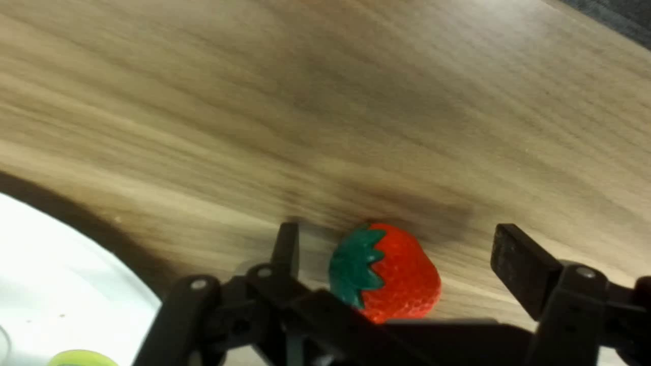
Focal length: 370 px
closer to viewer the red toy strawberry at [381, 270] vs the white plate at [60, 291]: the red toy strawberry
